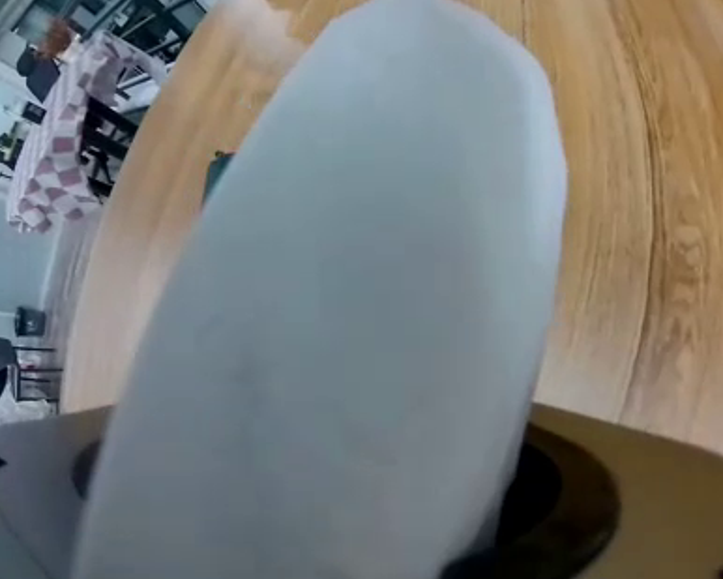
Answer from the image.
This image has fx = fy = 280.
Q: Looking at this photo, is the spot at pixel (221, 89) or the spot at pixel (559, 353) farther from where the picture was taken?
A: The spot at pixel (221, 89)
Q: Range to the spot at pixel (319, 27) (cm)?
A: 20.7 cm
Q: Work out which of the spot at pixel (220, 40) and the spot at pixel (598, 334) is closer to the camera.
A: The spot at pixel (598, 334)
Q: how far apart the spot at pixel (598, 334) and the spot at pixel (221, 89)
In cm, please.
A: 38.4 cm
